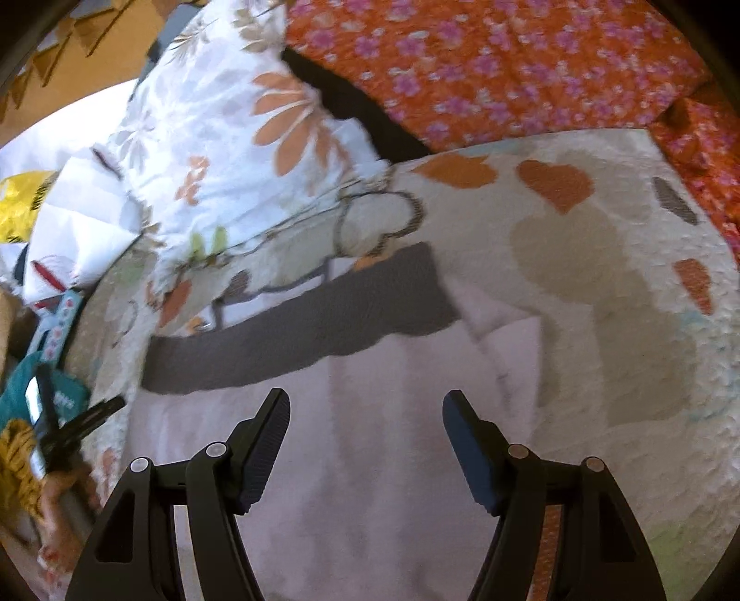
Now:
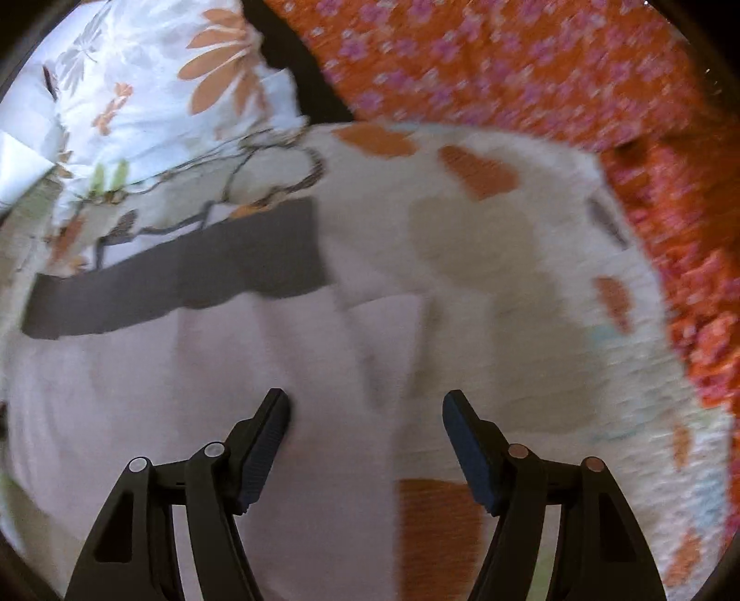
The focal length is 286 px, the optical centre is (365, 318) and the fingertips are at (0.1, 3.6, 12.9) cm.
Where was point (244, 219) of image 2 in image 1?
[367, 270]
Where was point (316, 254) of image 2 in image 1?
[442, 293]
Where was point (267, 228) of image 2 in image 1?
[391, 275]
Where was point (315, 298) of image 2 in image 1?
[450, 333]
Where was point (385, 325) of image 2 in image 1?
[513, 348]
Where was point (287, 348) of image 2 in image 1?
[431, 379]
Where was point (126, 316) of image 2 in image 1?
[268, 369]
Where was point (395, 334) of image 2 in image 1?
[522, 353]
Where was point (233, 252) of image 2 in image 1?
[366, 301]
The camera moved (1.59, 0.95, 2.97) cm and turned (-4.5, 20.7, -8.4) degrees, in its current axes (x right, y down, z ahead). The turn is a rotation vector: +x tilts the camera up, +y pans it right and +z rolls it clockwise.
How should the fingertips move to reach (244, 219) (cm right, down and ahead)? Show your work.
Match in image 1: (367, 270)
Lens distortion: too large to triangulate
Depth by eye: about 19.0 cm
Right of the camera: about -9.0 cm
Down from the camera: about -7.3 cm
Offset = (right, down, depth) - fingertips = (-9.0, -7.3, 19.0) - (0.1, 3.6, 12.9) = (-9.1, -10.9, 6.1) cm
Between the fingers? no
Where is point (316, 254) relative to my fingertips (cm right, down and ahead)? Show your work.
Match in image 1: (442, 293)
Lens distortion: too large to triangulate
Depth by eye: about 17.1 cm
Right of the camera: about -3.0 cm
Down from the camera: about -4.0 cm
Offset = (right, down, depth) - fingertips = (-3.0, -4.0, 17.1) - (0.1, 3.6, 12.9) = (-3.1, -7.6, 4.2) cm
Between the fingers? no
